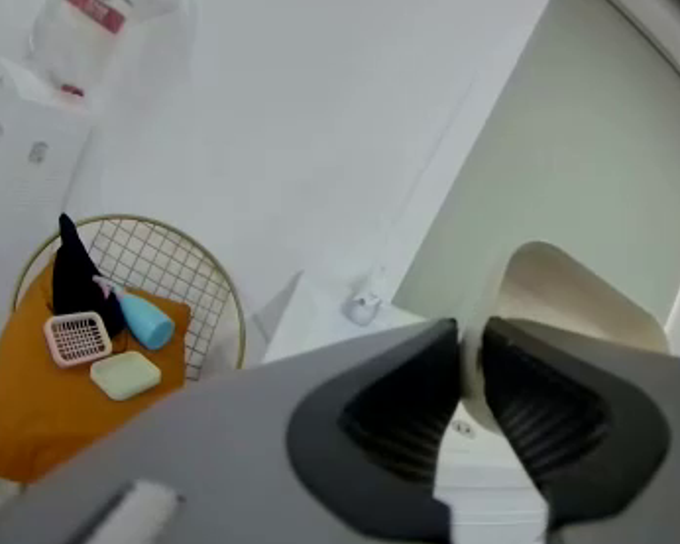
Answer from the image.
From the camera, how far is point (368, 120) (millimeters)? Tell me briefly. Point (368, 120) sits about 725mm away.
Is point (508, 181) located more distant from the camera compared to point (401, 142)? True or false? true
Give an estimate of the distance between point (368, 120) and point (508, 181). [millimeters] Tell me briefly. They're about 537mm apart.
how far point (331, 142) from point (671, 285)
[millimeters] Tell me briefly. That's roughly 1755mm.
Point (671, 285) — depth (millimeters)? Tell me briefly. Looks like 939mm.
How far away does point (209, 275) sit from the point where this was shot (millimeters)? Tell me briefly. 847mm, roughly.
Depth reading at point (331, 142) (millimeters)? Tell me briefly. 748mm or so.
